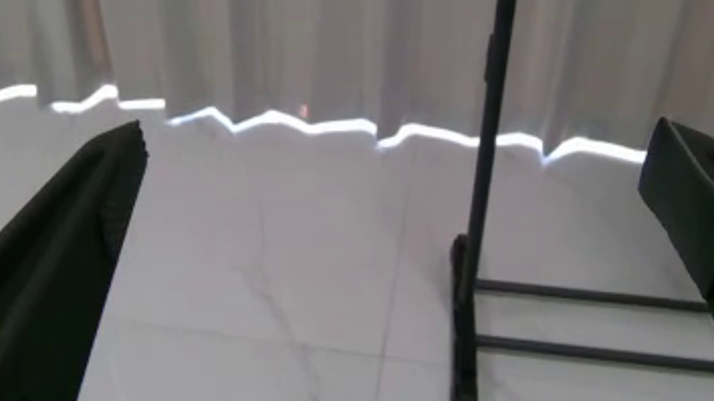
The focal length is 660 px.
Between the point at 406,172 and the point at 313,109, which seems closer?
the point at 406,172

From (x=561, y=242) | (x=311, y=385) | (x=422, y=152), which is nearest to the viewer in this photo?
(x=311, y=385)

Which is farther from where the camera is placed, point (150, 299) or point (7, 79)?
point (7, 79)

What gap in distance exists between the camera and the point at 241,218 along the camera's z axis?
1.317m

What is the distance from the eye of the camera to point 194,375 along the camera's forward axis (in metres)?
1.002

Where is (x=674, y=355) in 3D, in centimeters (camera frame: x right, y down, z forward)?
(52.2, 25.4, 108.9)

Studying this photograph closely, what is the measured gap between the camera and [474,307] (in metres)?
1.155

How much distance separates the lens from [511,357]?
106.5 centimetres

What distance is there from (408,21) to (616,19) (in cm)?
48.5

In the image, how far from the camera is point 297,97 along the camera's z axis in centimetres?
168.8

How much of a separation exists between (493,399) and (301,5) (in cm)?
100.2

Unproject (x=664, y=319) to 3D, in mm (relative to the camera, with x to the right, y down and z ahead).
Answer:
(537, 207, 1155)

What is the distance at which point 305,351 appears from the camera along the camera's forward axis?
1.057 m

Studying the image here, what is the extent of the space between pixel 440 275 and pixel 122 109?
95.3 centimetres

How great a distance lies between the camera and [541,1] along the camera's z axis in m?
1.506

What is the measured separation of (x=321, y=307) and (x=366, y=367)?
147 mm

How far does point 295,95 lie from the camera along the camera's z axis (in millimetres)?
1691

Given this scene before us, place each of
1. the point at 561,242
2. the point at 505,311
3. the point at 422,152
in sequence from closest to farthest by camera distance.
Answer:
1. the point at 505,311
2. the point at 561,242
3. the point at 422,152

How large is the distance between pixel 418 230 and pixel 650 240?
0.474m

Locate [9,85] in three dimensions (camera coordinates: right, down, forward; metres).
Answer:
(-0.948, -0.313, 1.739)

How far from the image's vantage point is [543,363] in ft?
3.481

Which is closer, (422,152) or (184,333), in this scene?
(184,333)

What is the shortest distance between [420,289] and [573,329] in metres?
0.268
